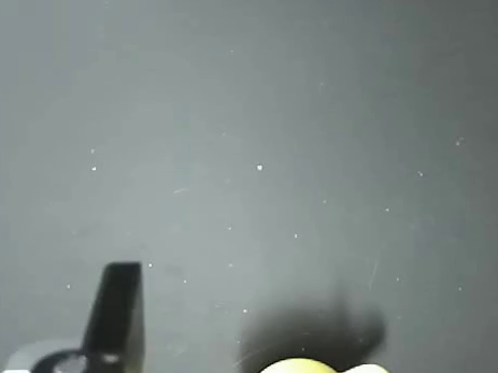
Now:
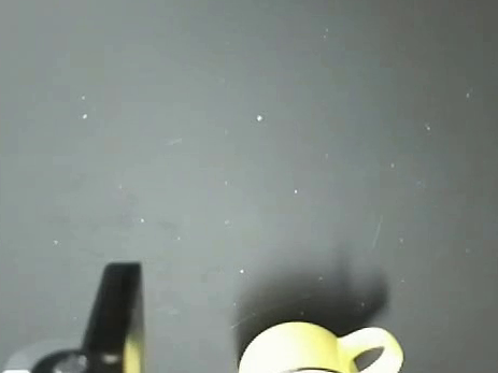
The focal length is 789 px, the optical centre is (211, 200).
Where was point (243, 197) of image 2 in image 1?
[245, 241]
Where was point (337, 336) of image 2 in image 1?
[336, 372]
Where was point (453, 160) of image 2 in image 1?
[444, 204]
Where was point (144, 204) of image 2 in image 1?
[151, 250]
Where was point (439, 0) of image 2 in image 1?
[428, 55]
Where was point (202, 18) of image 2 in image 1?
[203, 76]
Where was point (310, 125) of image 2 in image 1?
[307, 173]
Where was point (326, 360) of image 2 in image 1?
out of view
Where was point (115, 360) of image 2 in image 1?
on the gripper
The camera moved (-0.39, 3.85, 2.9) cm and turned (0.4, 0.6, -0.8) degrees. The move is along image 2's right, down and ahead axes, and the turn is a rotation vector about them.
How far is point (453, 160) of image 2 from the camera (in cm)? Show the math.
Same point in image 1: (444, 204)
Lens distortion: small
Corrected for the turn = (444, 204) rotated by (-0.4, -0.6, 0.8) degrees = (435, 213)
Shift in y = 213 - 160 = 53 px
Pixels from centre = 213 - 200 = 13 px
Depth = (focal length · move down - pixels from centre · move ahead) / shift = (789 · 3.85 - 13 · 2.9) / 53 = (3037.65 - 37.7) / 53 = 2999.95 / 53 = 56.6 cm
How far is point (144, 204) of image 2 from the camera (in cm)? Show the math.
Same point in image 1: (151, 250)
Lens distortion: small
Corrected for the turn = (151, 250) rotated by (-0.4, -0.6, 0.8) degrees = (142, 255)
Shift in y = 255 - 204 = 51 px
Pixels from centre = 255 - 200 = 55 px
Depth = (focal length · move down - pixels from centre · move ahead) / shift = (789 · 3.85 - 55 · 2.9) / 51 = (3037.65 - 159.5) / 51 = 2878.15 / 51 = 56.4 cm
